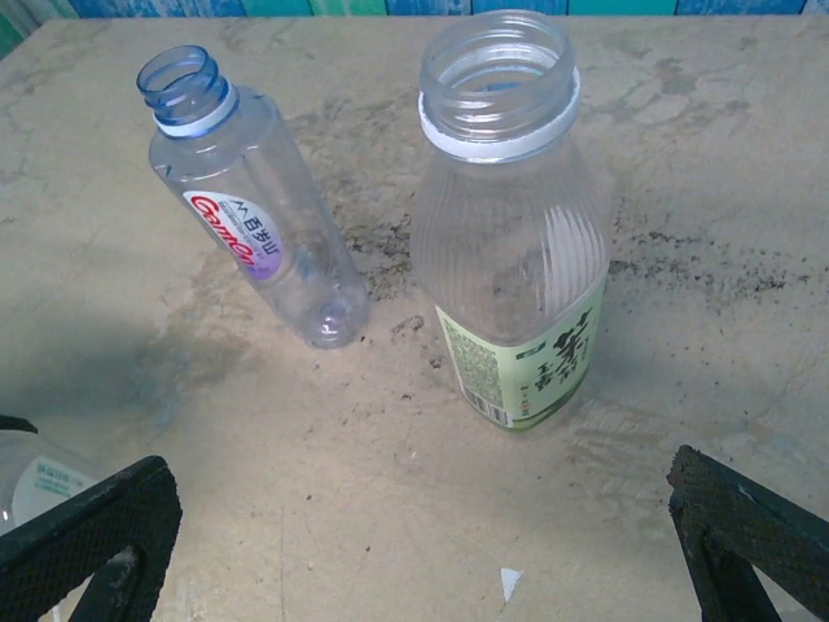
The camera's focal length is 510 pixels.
> Taking the point where the gripper's fingers meet when closed as the origin, give the x, y, z location of the nearly plain bottle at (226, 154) in centimetres along the camera axes, x right, y down, z forward.
(-7.3, -9.1, 9.6)
